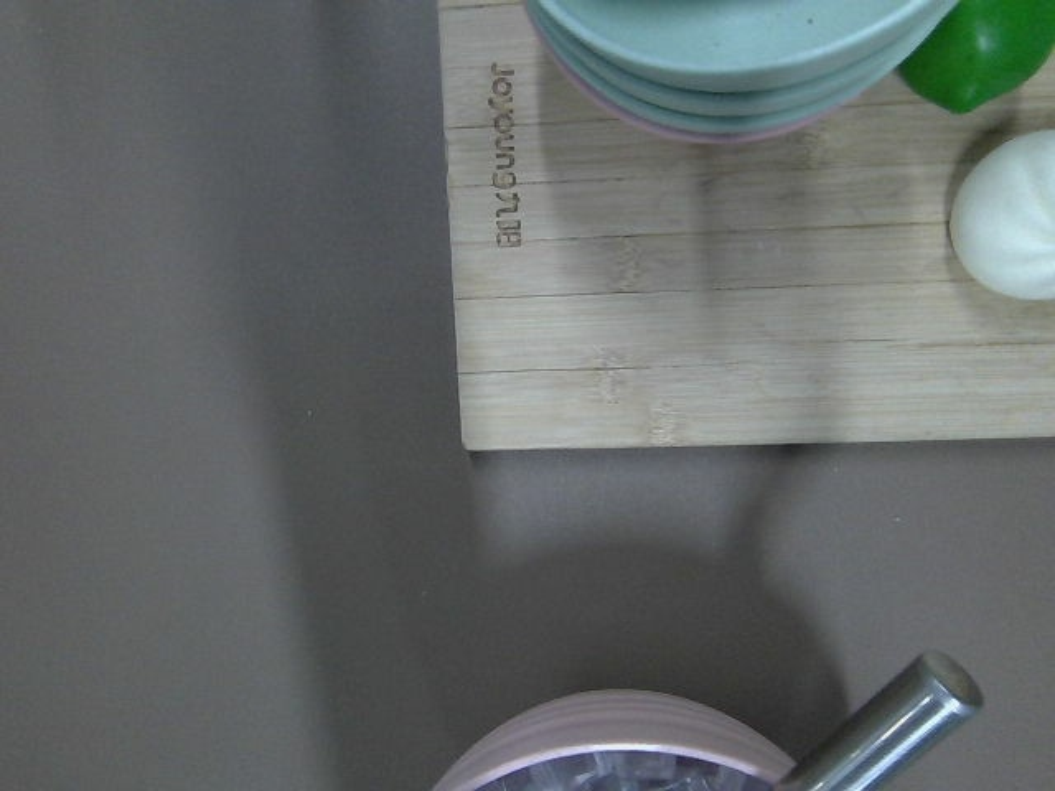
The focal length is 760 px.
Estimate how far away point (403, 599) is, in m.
0.349
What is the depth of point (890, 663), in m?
0.336
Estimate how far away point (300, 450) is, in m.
0.342
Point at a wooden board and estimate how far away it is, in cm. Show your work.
Pixel: (755, 292)
Opposite edges: (450, 224), (945, 224)
Apparent size = 945 − 450 = 495 px
Physical size ≈ 19.4 cm
Depth = focal length × physical size / apparent size = 760 × 19.4 / 495 = 29.8 cm
